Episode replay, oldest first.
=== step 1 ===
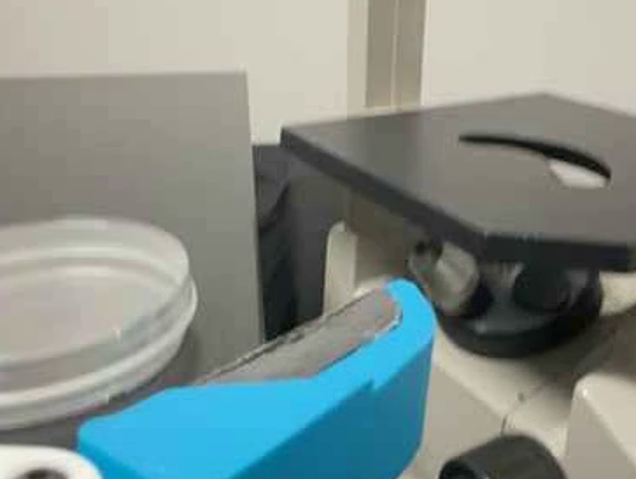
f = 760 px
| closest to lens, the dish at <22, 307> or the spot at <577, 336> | The dish at <22, 307> |
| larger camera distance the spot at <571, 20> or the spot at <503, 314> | The spot at <571, 20> |
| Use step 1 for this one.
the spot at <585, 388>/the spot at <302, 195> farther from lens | The spot at <302, 195> |
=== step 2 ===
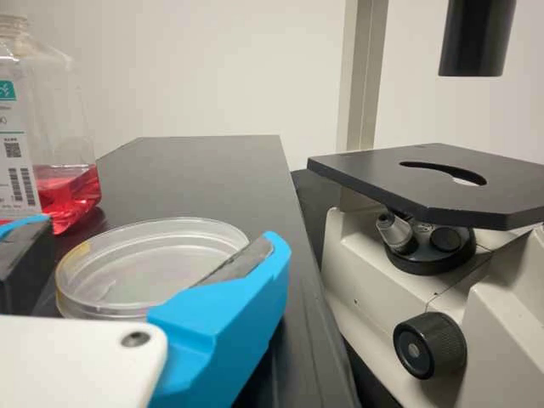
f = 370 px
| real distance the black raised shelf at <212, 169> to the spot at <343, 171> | 17 centimetres |
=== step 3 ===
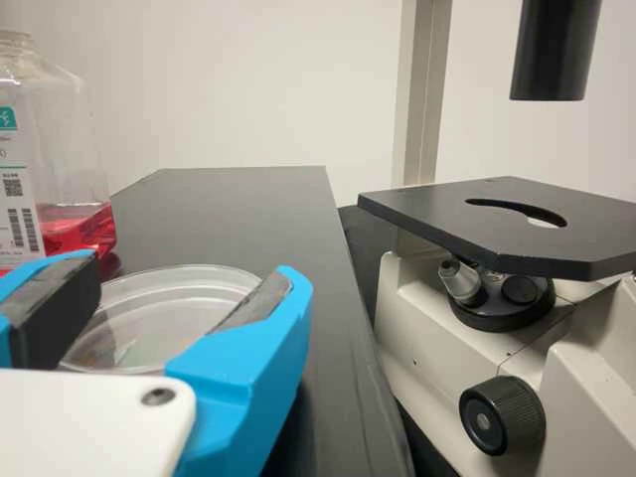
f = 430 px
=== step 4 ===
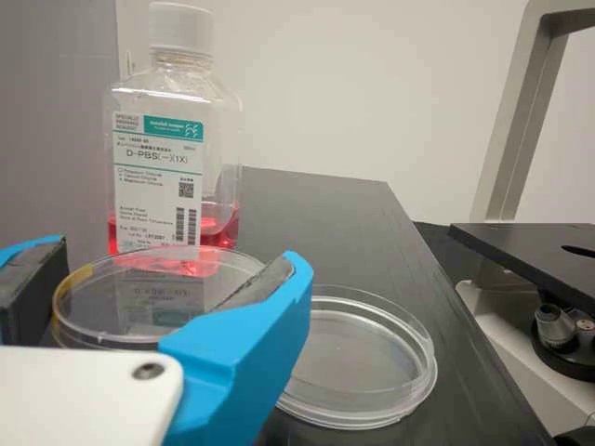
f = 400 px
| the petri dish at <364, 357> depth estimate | 21 centimetres |
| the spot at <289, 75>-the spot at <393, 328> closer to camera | The spot at <393, 328> |
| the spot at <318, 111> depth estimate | 100 centimetres |
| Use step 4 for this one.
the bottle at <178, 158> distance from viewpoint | 25 centimetres |
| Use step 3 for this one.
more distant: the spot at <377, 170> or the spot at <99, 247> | The spot at <377, 170> |
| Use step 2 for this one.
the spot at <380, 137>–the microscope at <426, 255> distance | 76 centimetres |
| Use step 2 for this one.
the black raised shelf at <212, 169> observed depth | 44 centimetres |
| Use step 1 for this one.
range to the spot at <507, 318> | 33 centimetres |
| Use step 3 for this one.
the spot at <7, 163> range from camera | 24 centimetres |
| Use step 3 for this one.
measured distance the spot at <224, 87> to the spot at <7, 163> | 80 centimetres |
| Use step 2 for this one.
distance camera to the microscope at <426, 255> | 32 centimetres |
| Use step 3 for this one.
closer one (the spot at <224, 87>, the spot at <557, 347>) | The spot at <557, 347> |
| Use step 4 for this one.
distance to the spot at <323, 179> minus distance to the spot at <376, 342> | 41 centimetres |
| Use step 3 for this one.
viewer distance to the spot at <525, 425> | 26 centimetres |
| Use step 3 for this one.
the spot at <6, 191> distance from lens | 24 centimetres |
